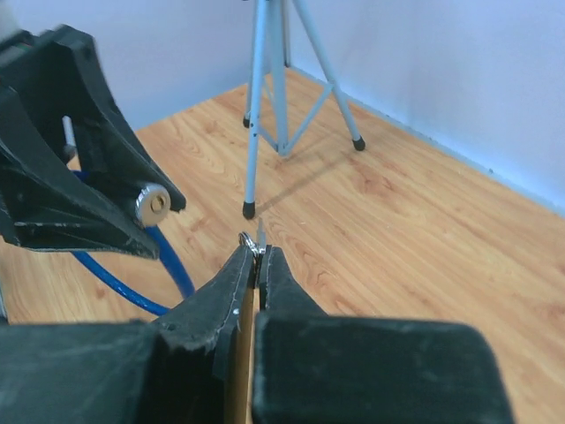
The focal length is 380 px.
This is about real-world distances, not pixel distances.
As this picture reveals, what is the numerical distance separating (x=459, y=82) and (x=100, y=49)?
2.116 feet

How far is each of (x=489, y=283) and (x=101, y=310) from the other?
50.4 centimetres

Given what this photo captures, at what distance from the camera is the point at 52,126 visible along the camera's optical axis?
21.1 centimetres

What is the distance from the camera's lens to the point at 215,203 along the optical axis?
617 millimetres

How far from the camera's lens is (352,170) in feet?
2.144

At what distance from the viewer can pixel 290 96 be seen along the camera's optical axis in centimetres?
83.6

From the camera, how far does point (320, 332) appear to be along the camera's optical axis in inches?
1.30

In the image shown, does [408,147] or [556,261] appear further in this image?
[408,147]

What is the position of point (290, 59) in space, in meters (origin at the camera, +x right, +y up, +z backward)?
(0.019, 0.386, -0.956)

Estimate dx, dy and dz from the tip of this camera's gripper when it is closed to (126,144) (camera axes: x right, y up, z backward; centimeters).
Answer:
(-8.5, 5.9, -8.1)

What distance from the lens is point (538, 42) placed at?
0.508 metres

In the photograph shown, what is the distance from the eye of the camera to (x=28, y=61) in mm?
180

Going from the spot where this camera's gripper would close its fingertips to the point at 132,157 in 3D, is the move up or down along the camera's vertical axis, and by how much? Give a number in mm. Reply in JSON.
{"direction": "up", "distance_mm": 51}

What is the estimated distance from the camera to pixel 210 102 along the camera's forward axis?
2.741 feet

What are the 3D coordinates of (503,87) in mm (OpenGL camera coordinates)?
(330, 187, -573)

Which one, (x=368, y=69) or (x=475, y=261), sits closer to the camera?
(x=475, y=261)

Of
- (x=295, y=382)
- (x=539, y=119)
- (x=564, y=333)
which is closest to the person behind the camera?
(x=295, y=382)

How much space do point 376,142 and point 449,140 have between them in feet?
0.421

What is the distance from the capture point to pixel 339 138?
0.719 meters

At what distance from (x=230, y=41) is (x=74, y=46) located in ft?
2.378

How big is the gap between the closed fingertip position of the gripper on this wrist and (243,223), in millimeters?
437

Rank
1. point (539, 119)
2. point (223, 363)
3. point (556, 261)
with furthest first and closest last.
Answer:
1. point (539, 119)
2. point (556, 261)
3. point (223, 363)

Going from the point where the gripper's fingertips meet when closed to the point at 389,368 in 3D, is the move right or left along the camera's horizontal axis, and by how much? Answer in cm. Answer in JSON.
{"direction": "right", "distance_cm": 2.0}

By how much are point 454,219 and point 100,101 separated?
507mm

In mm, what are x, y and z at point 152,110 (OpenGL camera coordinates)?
(-290, 225, -830)

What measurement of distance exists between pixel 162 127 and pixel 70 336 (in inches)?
31.67

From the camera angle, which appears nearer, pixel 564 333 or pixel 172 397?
pixel 172 397
